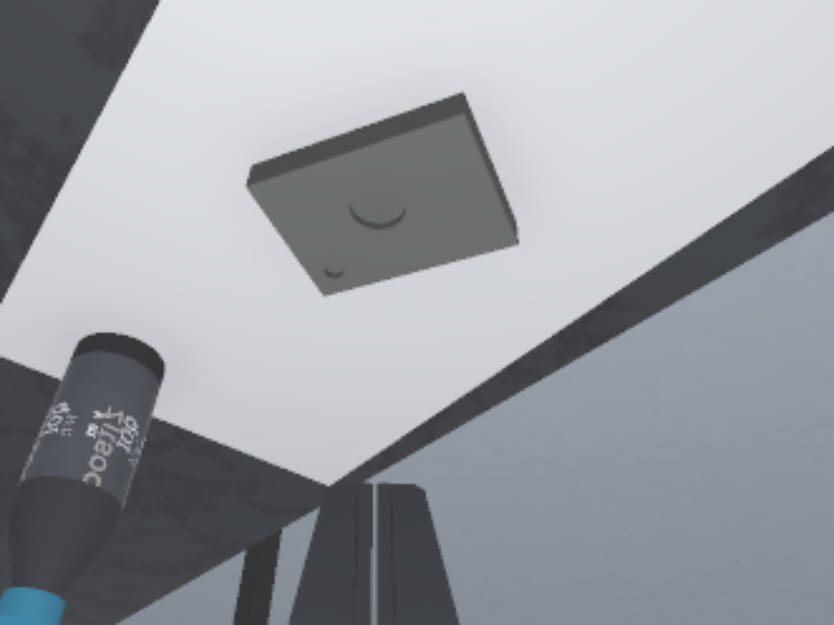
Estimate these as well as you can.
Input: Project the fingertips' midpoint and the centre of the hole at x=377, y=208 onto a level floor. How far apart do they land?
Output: 12.1 cm
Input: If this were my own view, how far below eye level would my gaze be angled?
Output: 41 degrees
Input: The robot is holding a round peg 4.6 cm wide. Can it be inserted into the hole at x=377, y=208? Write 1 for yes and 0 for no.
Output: 0
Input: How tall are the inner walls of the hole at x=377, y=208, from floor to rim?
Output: 0.4 cm
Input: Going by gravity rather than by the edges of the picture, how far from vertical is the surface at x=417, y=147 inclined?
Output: 89 degrees
